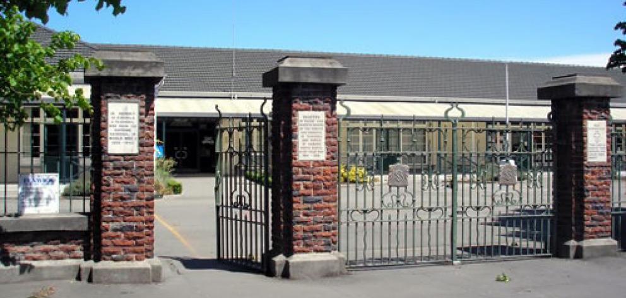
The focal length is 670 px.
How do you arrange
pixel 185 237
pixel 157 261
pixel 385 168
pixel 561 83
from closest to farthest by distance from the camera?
pixel 157 261 → pixel 561 83 → pixel 185 237 → pixel 385 168

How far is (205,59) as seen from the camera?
1580 inches

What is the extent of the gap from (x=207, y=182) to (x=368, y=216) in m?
15.3

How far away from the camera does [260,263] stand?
9.18m

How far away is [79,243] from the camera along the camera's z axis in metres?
8.30

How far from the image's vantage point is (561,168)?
1027cm

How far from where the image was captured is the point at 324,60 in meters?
8.79

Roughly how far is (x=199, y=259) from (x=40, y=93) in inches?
154

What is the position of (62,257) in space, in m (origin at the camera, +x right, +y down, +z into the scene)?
(-3.11, 1.35, 8.26)

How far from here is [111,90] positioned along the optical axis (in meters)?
8.09

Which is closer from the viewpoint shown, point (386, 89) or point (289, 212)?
point (289, 212)

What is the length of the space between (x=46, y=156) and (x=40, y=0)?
390 cm

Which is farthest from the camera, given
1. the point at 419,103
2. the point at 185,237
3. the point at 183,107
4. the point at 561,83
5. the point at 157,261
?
the point at 419,103

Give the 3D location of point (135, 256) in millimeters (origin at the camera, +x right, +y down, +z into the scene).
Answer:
(-2174, 1309, 8141)

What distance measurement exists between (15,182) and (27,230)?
60.0 feet

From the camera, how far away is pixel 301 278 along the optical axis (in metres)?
8.48

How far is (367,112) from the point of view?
34000mm

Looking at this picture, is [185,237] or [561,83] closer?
[561,83]

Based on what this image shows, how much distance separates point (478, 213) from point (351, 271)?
231 centimetres

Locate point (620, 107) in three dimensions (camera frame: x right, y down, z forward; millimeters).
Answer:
(19030, -2557, 41156)

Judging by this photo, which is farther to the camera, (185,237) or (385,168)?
(385,168)

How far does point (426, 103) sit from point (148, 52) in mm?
31304

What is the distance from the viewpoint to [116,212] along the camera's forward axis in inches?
318
